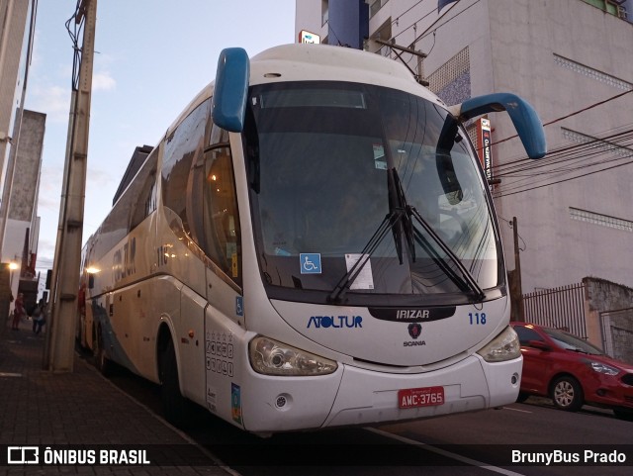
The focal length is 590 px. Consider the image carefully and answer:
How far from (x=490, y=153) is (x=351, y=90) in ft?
59.7

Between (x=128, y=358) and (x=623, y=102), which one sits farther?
(x=623, y=102)

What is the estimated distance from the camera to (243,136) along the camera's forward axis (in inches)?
189

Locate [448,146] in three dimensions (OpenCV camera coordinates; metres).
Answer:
(1.21, -0.84, 5.46)

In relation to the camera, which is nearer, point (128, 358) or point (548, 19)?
point (128, 358)

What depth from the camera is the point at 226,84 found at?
4.34 meters

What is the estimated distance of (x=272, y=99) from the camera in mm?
4973

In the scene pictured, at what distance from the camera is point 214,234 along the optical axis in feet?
16.4

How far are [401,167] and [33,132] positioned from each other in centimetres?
4682

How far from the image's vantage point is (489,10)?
24.0 m

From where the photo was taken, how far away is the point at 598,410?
10.9 meters

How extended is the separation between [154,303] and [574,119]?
76.6 feet

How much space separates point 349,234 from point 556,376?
23.6 ft

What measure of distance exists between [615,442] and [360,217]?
4397 mm

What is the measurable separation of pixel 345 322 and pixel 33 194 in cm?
4837

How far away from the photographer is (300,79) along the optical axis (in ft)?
16.9

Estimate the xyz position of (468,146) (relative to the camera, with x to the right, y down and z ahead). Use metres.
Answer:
(1.45, -0.87, 5.66)

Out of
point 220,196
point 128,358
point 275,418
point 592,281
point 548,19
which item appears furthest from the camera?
point 548,19

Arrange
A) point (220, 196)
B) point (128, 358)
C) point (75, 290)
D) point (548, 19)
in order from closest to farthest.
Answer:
point (220, 196)
point (128, 358)
point (75, 290)
point (548, 19)

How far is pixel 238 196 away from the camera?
4.61 metres

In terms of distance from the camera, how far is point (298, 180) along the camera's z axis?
4703mm

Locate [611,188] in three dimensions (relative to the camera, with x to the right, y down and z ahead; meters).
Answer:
(13.02, -2.18, 26.17)
